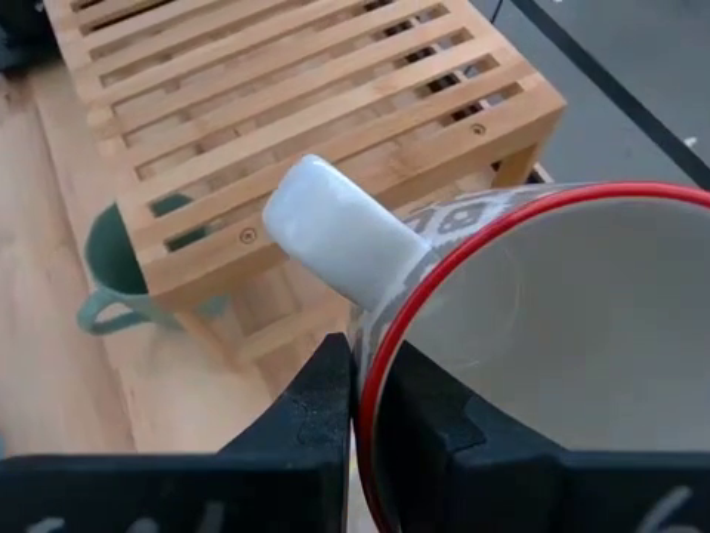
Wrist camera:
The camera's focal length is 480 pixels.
Tell me the distance between the camera and the wooden rack located at (298,104).
Answer: 290 millimetres
How far off is the spot at pixel (445,477) from whoever took this picture?
Answer: 63 millimetres
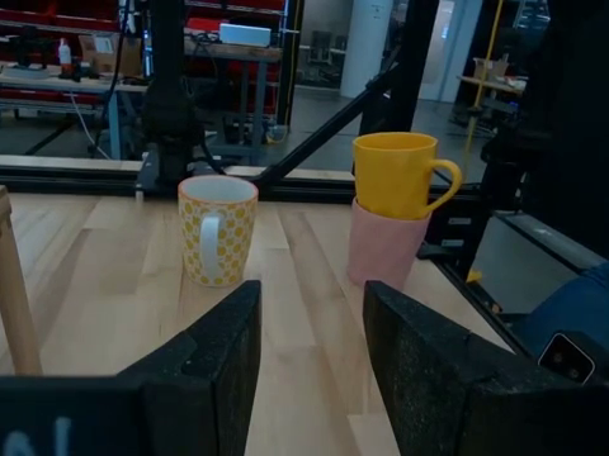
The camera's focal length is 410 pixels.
Tell me the distance between the camera and the pink mug located at (388,243).
Answer: 457 millimetres
How far off is the spot at pixel (496,360) from whoever took this picture?
Answer: 66 millimetres
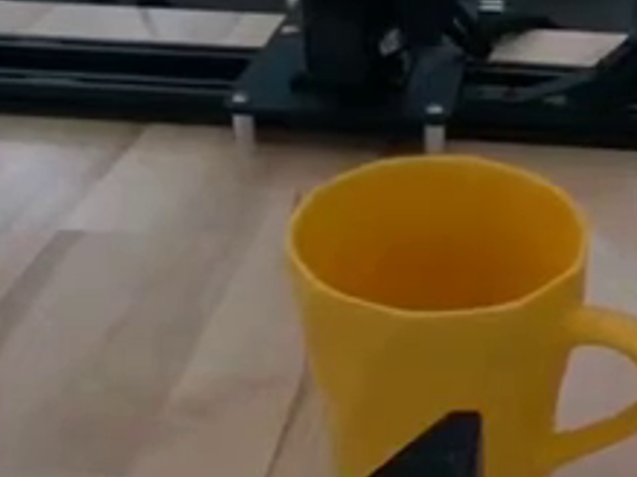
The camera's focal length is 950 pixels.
Tell me the distance between the camera and the orange mug located at (449,365).
Answer: 254 millimetres
How far off is the spot at pixel (469,260) from whoever took this picture?
Answer: 312 millimetres
